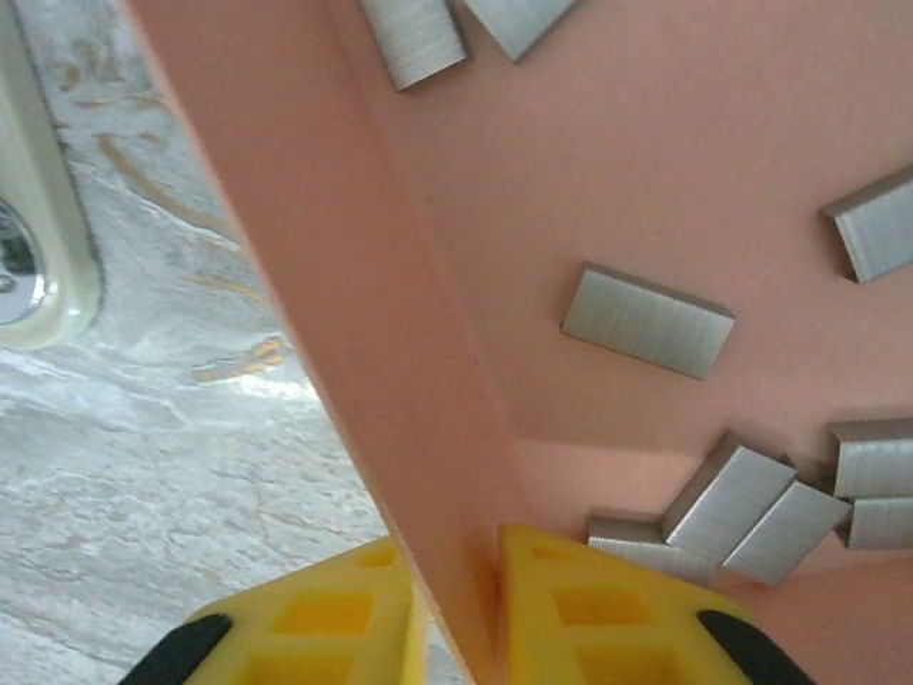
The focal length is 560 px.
Moving the silver bar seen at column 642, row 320 which way, right or left, would make it more off-centre in the picture?
right
If I pad the canvas so the silver bar ends up centred, which side needs no padding, right or left?
left
